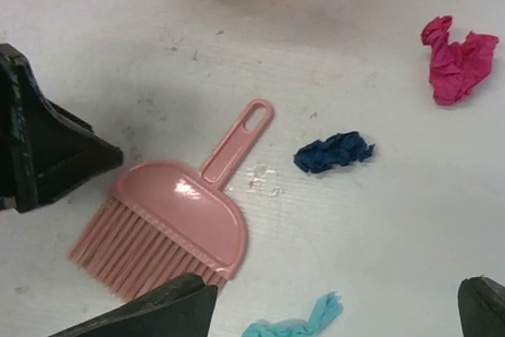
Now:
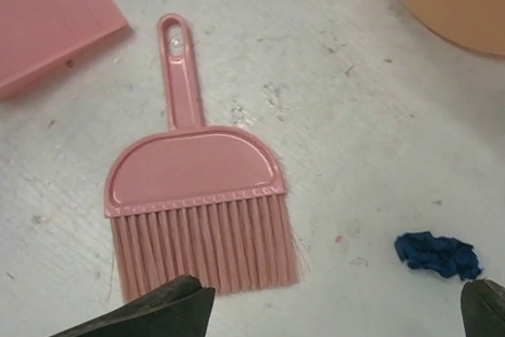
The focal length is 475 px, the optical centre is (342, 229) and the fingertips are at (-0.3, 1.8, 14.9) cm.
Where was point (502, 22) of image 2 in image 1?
out of view
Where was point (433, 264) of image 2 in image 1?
[328, 159]
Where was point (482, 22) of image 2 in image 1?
out of view
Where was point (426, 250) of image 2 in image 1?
[317, 152]
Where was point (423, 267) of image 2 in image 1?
[324, 167]
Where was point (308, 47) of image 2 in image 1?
[156, 56]
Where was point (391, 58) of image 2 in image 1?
[221, 29]
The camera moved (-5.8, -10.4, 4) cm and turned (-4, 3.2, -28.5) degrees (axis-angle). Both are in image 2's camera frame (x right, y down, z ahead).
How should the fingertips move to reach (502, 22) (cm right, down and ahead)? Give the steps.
In image 1: out of view, so can't triangulate
Estimated depth ~ 27.8 cm
Right of the camera ~ 9.5 cm
Down from the camera ~ -12.2 cm
Offset = (right, down, depth) - fingertips = (9.5, -12.2, 27.8) - (-0.3, 1.8, 14.9) = (9.8, -14.0, 12.9) cm
Between the fingers? no
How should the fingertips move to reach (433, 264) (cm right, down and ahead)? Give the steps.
In image 1: (328, 159)
Lens distortion: small
Corrected for the turn = (328, 159) rotated by (4, -3.2, 28.5) degrees = (346, 121)
Shift in y = 121 - 264 = -143 px
Pixels from centre = 121 - 229 = -108 px
Depth = (focal length * move down - pixels from centre * move ahead) / shift = (475 * (-10.4) - (-108) * 4) / (-143) = (-4940 - (-432)) / (-143) = -4508 / (-143) = 31.5 cm
Right of the camera = (x - centre x) * depth / focal length = (433 - 342) * 31.5 / 475 = 6.0 cm
Down from the camera = (y - centre y) * depth / focal length = (264 - 229) * 31.5 / 475 = 2.3 cm
Offset = (right, down, depth) - fingertips = (6.0, 2.3, 31.5) - (-0.3, 1.8, 14.9) = (6.3, 0.5, 16.6) cm
Between the fingers? no
